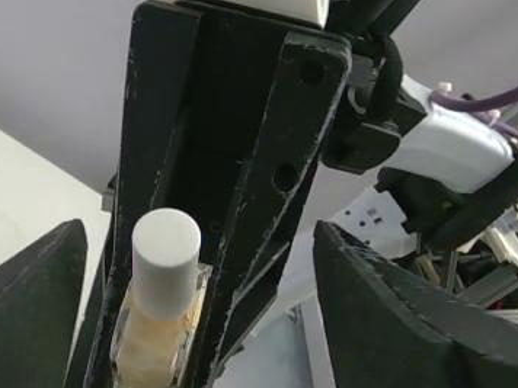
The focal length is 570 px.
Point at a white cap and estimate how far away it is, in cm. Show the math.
Pixel: (166, 234)
Edge pixels: (133, 262), (199, 264)
Apparent size = sqrt((199 - 133)^2 + (264 - 262)^2) = 66 px
True size ≈ 1.5 cm
Depth = focal length * true size / apparent size = 570 * 1.5 / 66 = 13.0 cm
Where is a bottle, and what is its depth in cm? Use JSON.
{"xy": [163, 302], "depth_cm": 13.9}
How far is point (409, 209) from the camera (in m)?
0.52
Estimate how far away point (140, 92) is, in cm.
18.3
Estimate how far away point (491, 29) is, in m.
0.67
